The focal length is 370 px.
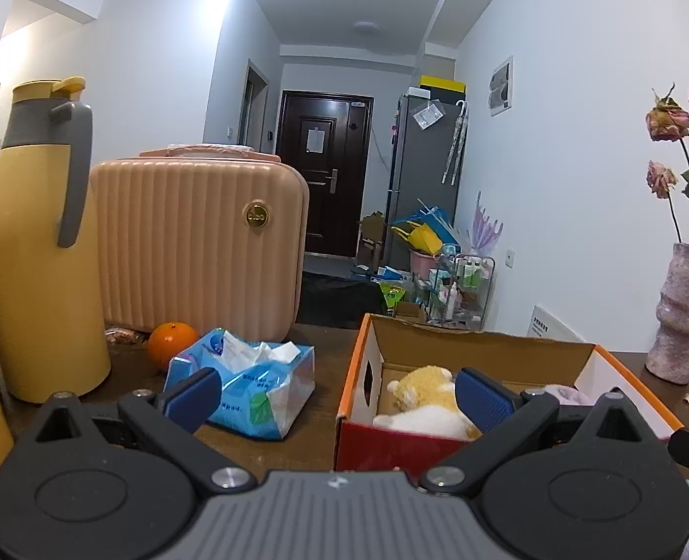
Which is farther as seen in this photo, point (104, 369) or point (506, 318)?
point (506, 318)

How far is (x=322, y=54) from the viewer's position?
13.020 ft

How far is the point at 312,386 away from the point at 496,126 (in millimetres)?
2253

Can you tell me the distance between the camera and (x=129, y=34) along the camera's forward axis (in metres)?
2.152

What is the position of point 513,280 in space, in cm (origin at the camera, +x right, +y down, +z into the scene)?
(85.5, 0.1, 172.2)

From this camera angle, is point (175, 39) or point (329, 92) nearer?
point (175, 39)

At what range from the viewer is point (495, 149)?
208.7 centimetres

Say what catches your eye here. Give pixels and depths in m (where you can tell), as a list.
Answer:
- table (329,378): 0.426 m
- blue tissue pack (248,385): 0.310 m
- pink ribbed case (199,242): 0.407 m
- open cardboard box (489,341): 0.437 m
- yellow-and-white plush (432,402): 0.307 m
- orange (172,344)

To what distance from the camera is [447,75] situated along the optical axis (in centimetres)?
322.3

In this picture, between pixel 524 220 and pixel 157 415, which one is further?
pixel 524 220

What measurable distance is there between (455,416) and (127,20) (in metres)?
3.521

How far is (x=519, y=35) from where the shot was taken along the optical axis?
5.320 feet

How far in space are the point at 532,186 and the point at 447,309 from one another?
0.847 meters

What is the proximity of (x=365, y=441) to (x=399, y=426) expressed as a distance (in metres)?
0.047

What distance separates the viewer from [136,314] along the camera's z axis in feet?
1.408

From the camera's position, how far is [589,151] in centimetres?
108.7

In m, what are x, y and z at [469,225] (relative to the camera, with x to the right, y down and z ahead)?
(0.903, -0.393, 2.542)

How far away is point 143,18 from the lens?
6.957 ft
